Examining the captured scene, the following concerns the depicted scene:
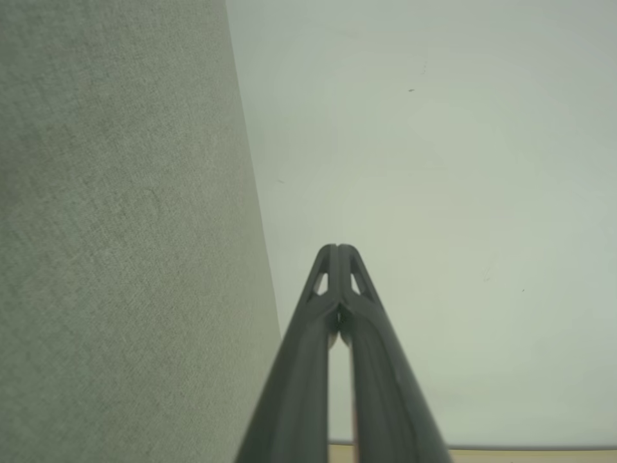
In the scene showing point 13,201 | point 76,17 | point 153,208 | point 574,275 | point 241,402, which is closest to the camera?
point 13,201

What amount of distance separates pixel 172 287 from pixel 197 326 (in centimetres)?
5.6

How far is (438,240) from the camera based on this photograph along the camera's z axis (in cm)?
59.6

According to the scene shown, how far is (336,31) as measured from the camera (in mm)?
491

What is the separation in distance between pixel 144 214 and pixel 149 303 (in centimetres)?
5.7

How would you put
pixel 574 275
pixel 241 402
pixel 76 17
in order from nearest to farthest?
pixel 76 17 → pixel 241 402 → pixel 574 275

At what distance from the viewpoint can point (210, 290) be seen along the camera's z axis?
0.29m

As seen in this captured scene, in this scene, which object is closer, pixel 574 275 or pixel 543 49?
pixel 543 49

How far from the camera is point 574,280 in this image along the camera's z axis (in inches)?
22.86

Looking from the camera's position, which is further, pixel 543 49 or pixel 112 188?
pixel 543 49

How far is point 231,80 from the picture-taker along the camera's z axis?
36.0 centimetres

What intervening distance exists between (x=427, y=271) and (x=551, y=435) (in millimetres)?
670

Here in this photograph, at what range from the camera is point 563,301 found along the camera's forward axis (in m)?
0.60

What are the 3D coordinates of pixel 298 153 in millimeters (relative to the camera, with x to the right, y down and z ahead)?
(-17, -145, 591)

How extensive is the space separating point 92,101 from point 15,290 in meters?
0.09

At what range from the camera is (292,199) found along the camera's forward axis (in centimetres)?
63.4

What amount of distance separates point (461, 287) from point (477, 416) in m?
0.44

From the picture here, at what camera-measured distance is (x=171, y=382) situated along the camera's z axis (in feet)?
0.74

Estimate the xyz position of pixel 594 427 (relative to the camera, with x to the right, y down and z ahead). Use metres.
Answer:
(0.773, 0.530, 0.738)

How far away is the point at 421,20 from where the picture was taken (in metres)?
0.47

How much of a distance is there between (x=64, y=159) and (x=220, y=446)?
1.031 ft

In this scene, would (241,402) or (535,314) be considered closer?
(241,402)

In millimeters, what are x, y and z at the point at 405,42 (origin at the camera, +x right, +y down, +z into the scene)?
(153, -298, 488)
